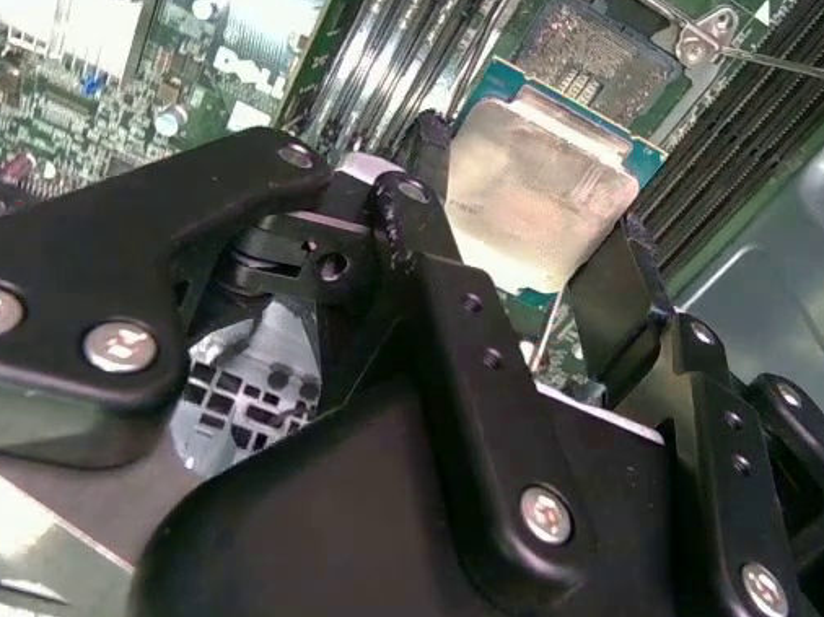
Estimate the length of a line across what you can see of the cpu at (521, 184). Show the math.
Physical size ≈ 4.2 cm
Endpoints: (449, 144), (607, 233)
Apparent size = √((607 - 449)² + (233 - 144)²) = 181 px
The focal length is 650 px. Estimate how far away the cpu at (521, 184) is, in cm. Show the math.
Distance = focal length · physical size / apparent size = 650 · 4.2 / 181 = 15.1 cm
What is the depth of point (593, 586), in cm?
6.5
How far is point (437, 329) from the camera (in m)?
0.079
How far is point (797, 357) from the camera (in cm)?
20.8
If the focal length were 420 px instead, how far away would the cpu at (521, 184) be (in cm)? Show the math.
Distance = focal length · physical size / apparent size = 420 · 4.2 / 181 = 9.7 cm
